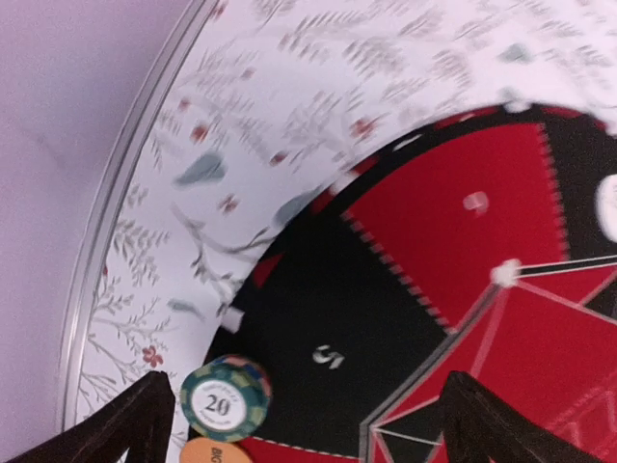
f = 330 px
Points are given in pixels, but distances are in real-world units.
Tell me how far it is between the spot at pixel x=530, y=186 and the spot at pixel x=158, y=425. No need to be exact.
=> 8in
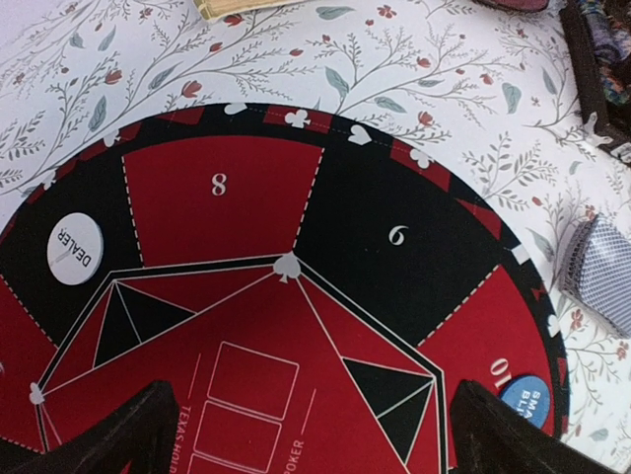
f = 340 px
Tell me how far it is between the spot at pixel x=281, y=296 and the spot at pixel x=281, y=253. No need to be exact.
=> 1in
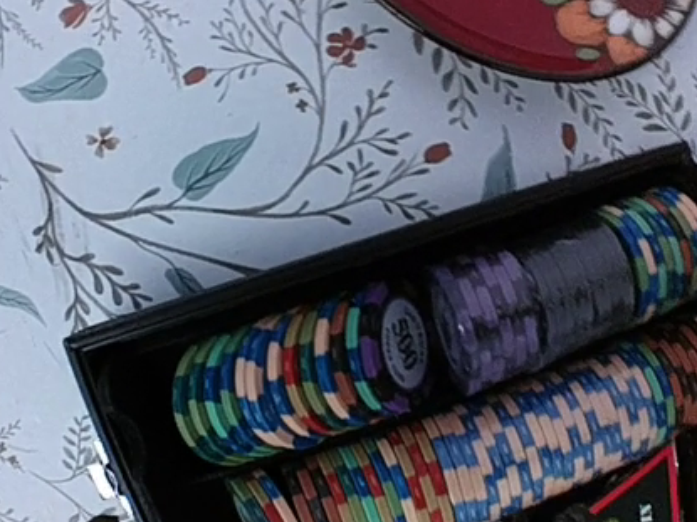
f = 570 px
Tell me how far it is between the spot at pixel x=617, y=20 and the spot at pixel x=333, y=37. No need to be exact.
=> 4in
